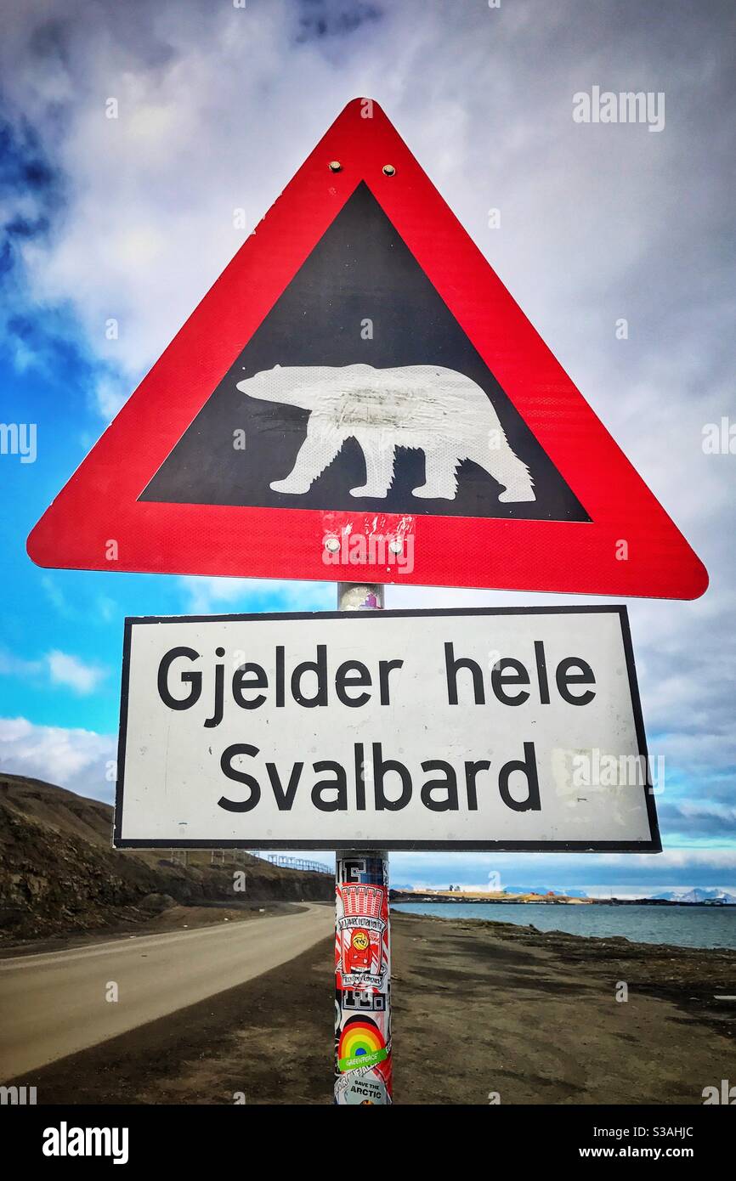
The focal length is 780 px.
Q: Does the metal sign post @ [363, 951] fit in 16 cm of space side to side?
A: yes
Q: the red sign border @ [306, 529] broader than 40 cm
A: yes
Q: How far does the rectangular white sign @ [384, 733] extend at its longest, in cm?
A: 64.1 cm
